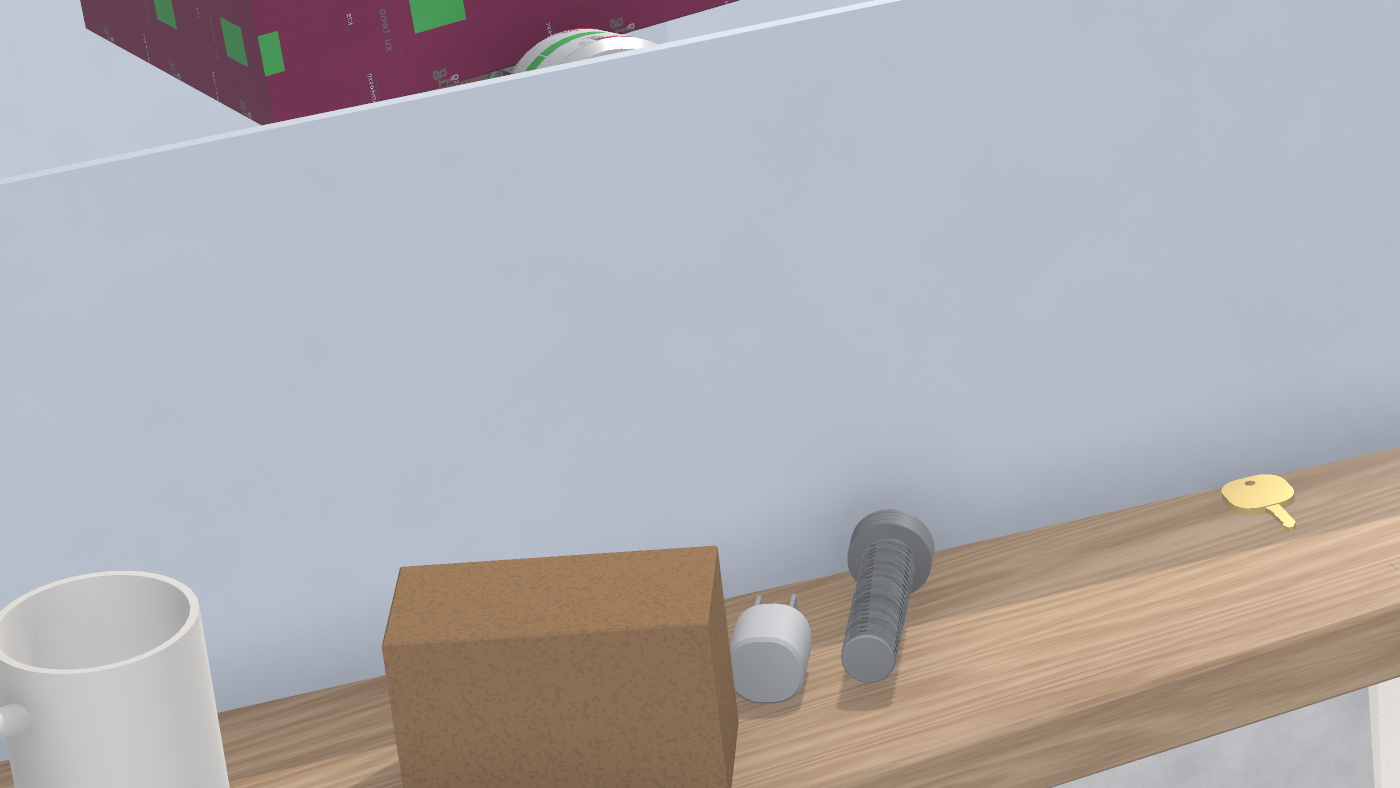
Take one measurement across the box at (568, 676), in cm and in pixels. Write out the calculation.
Real span ~ 11.9 cm
Edge pixels: (388, 689), (731, 666)
Apparent span = sqrt((731 - 388)**2 + (689 - 666)**2) = 344 px
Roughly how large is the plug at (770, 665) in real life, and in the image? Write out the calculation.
Real span ~ 3.5 cm
Edge pixels: (769, 604), (772, 702)
Apparent span = sqrt((772 - 769)**2 + (702 - 604)**2) = 98 px
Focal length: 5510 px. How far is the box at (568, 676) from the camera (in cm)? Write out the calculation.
Distance from the camera = focal length * real span / apparent span = 5510 * 11.9 / 344 = 190.6 cm
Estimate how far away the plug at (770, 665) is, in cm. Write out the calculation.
Distance from the camera = focal length * real span / apparent span = 5510 * 3.5 / 98 = 196.8 cm
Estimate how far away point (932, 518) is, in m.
2.045
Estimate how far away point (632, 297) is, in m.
1.975
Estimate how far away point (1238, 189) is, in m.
2.023
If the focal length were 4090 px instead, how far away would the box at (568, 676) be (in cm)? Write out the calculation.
Distance from the camera = focal length * real span / apparent span = 4090 * 11.9 / 344 = 141.5 cm
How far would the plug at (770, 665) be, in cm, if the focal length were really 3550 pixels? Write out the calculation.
Distance from the camera = focal length * real span / apparent span = 3550 * 3.5 / 98 = 126.8 cm
